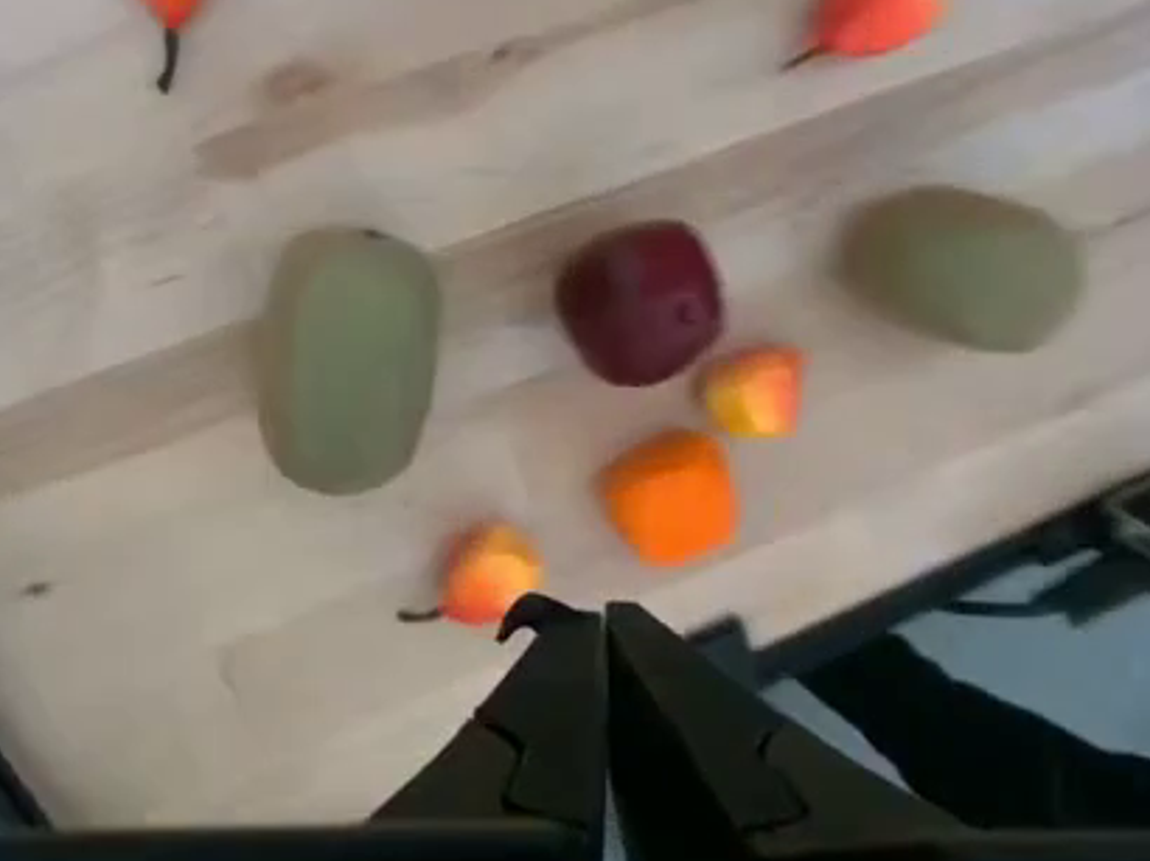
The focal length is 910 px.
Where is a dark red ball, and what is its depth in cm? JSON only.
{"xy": [640, 301], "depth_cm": 23.8}
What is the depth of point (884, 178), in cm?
29.9
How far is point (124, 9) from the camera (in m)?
0.221
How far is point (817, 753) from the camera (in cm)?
6.9
